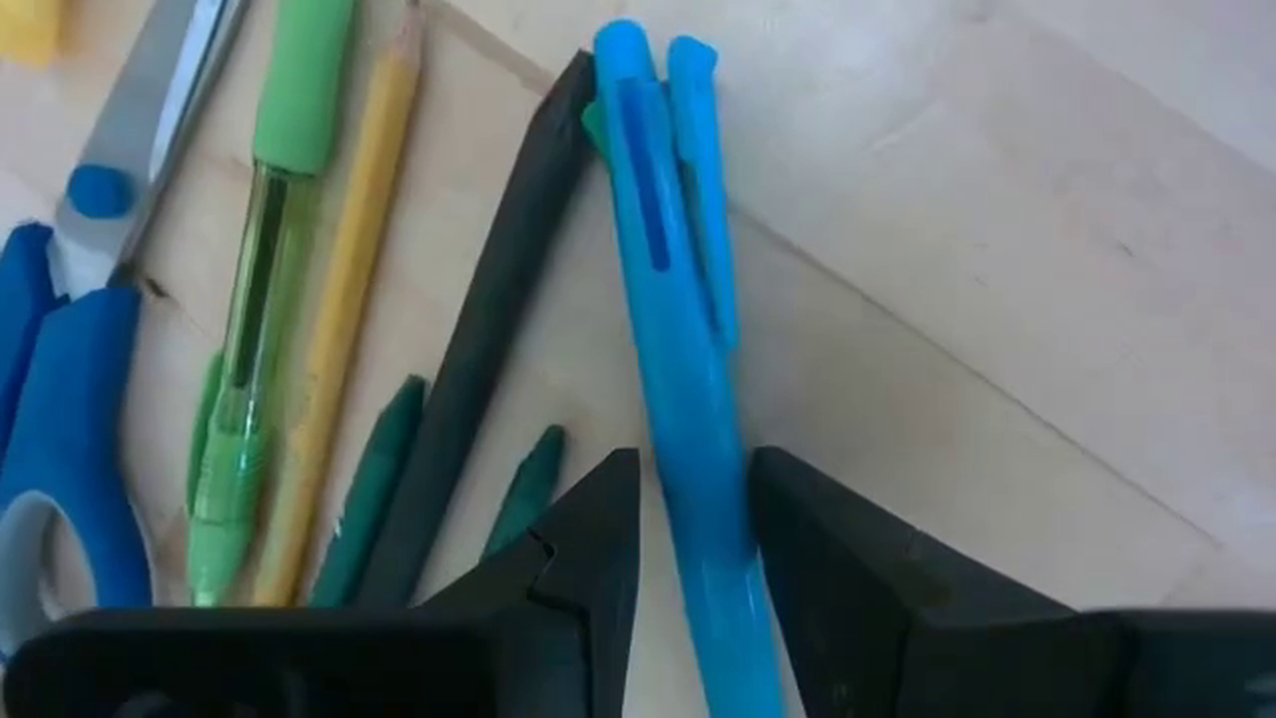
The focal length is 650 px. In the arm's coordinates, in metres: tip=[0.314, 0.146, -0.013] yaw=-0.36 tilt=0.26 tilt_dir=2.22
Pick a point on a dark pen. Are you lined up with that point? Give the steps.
Dark pen: at (489, 318)
Spot straight below the gripper: (702, 475)
Error right in the image ≈ -0.036 m
Error up in the image ≈ 0.025 m
Image right, in the arm's axes = (cos(yaw), sin(yaw)) = (cos(-0.36), sin(-0.36)) = (0.936, -0.352)
Image up, in the arm's axes = (-sin(yaw), cos(yaw)) = (0.352, 0.936)
Move = error right × image right + error up × image up = -0.036 × (0.936, -0.352) + 0.025 × (0.352, 0.936) = (-0.025, 0.036) m
Target = tip + move = (0.314, 0.146) + (-0.025, 0.036) = (0.289, 0.182) m
Distance to move = √((-0.025)² + 0.036²) = 0.044 m
Lined up (within 0.02 m)? 0.044 ≥ 0.02, so no
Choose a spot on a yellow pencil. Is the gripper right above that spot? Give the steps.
Yellow pencil: at (351, 300)
Spot straight below the gripper: (702, 475)
Error right in the image ≈ -0.064 m
Error up in the image ≈ 0.027 m
Image right, in the arm's axes = (cos(yaw), sin(yaw)) = (cos(-0.36), sin(-0.36)) = (0.936, -0.352)
Image up, in the arm's axes = (-sin(yaw), cos(yaw)) = (0.352, 0.936)
Move = error right × image right + error up × image up = -0.064 × (0.936, -0.352) + 0.027 × (0.352, 0.936) = (-0.050, 0.048) m
Target = tip + move = (0.314, 0.146) + (-0.050, 0.048) = (0.264, 0.194) m
Distance to move = √((-0.050)² + 0.048²) = 0.069 m
Lined up (within 0.02 m)? 0.069 ≥ 0.02, so no
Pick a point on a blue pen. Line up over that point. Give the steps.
Blue pen: at (678, 300)
Spot straight below the gripper: (702, 475)
Error right in the image ≈ -0.004 m
Error up in the image ≈ 0.030 m
Image right, in the arm's axes = (cos(yaw), sin(yaw)) = (cos(-0.36), sin(-0.36)) = (0.936, -0.352)
Image up, in the arm's axes = (-sin(yaw), cos(yaw)) = (0.352, 0.936)
Move = error right × image right + error up × image up = -0.004 × (0.936, -0.352) + 0.030 × (0.352, 0.936) = (0.007, 0.029) m
Target = tip + move = (0.314, 0.146) + (0.007, 0.029) = (0.321, 0.175) m
Distance to move = √(0.007² + 0.029²) = 0.030 m
Lined up to begin with (within 0.02 m)? 0.030 ≥ 0.02, so no
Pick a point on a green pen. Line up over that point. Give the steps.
Green pen: at (262, 342)
Spot straight below the gripper: (702, 475)
Error right in the image ≈ -0.082 m
Error up in the image ≈ 0.019 m
Image right, in the arm's axes = (cos(yaw), sin(yaw)) = (cos(-0.36), sin(-0.36)) = (0.936, -0.352)
Image up, in the arm's axes = (-sin(yaw), cos(yaw)) = (0.352, 0.936)
Move = error right × image right + error up × image up = -0.082 × (0.936, -0.352) + 0.019 × (0.352, 0.936) = (-0.070, 0.047) m
Target = tip + move = (0.314, 0.146) + (-0.070, 0.047) = (0.244, 0.193) m
Distance to move = √((-0.070)² + 0.047²) = 0.084 m
Lined up to begin with (within 0.02 m)? 0.084 ≥ 0.02, so no
